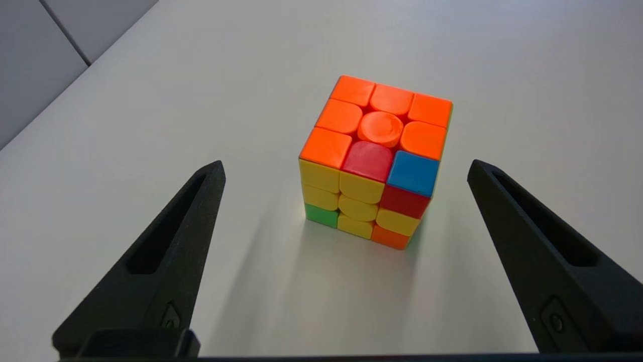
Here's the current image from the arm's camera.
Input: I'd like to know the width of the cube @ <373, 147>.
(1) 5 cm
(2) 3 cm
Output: 1
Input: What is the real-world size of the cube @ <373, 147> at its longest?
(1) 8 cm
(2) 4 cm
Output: 1
